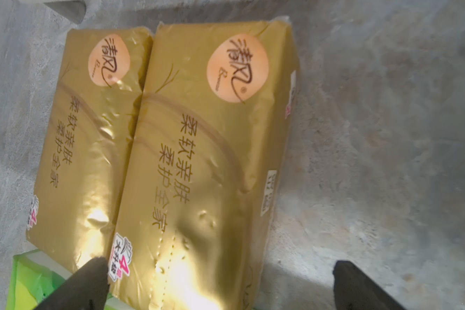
What is the forward (approach-axis) distance from the jaw tips to the stowed gold pack at (104, 62)?
A. 9.6cm
B. 18.8cm
-> A
Could you tell me how far to the left or right the stowed gold pack at (104, 62) is from the fingers?
A. 7.7cm left
B. 7.7cm right
-> A
